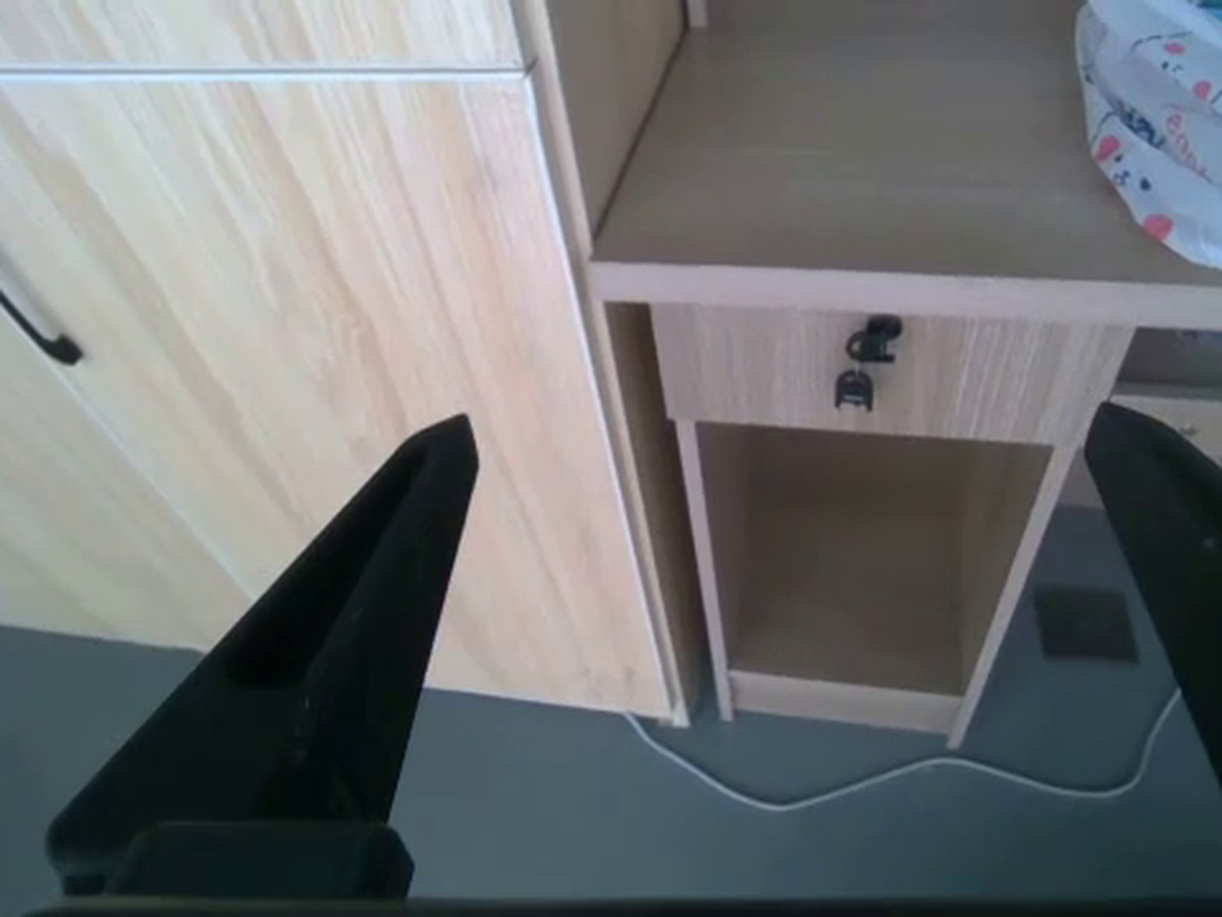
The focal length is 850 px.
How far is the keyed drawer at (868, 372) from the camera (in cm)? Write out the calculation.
Physical size ≈ 28.1 cm
Edge pixels: (659, 359), (1109, 387)
Size in the image = √((1109 - 659)² + (387 - 359)²) = 451 px
Distance = focal length · physical size / size in the image = 850 · 28.1 / 451 = 53.0 cm
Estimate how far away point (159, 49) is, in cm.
42.7
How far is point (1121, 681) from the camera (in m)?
1.00
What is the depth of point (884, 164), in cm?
53.4
